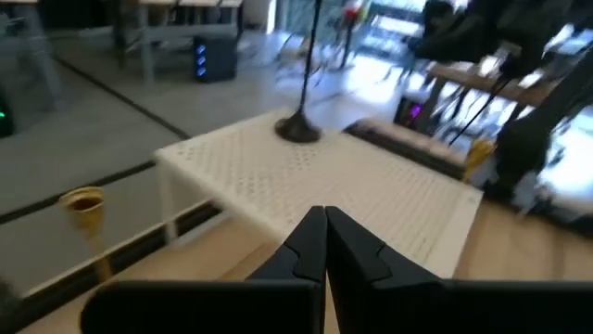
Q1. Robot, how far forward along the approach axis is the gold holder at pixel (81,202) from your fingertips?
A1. Around 14.0 centimeters.

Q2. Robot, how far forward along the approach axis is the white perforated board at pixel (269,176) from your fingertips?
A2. Around 22.6 centimeters.

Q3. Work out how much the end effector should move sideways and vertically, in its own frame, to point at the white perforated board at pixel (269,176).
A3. Left 4.5 centimeters, then down 7.0 centimeters.

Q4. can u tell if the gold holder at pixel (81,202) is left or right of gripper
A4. Left.

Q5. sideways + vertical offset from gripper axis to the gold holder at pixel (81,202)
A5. Left 20.3 centimeters, then down 6.1 centimeters.

